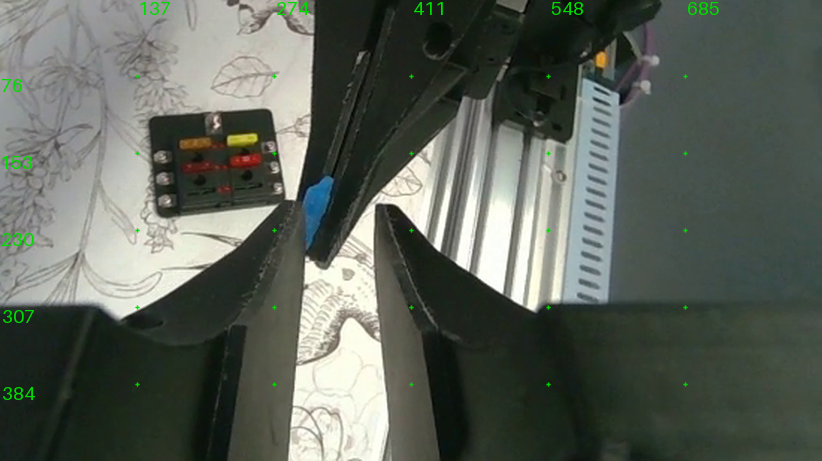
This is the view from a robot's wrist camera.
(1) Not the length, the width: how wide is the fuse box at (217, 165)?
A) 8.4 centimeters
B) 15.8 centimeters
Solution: A)
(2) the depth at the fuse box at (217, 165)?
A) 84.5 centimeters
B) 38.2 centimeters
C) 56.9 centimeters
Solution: B)
